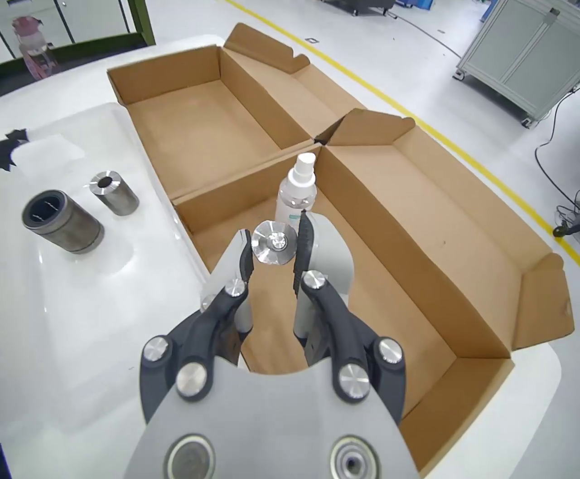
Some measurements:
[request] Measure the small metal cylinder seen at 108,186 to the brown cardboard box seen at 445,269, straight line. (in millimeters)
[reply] Estimated: 406 mm.
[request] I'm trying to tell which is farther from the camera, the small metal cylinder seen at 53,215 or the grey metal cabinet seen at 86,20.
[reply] The grey metal cabinet lies farther out.
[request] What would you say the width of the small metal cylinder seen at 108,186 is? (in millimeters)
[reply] About 38 mm, judging by the image.
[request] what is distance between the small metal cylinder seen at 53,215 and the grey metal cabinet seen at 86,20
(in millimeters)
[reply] Straight line: 1982 mm.
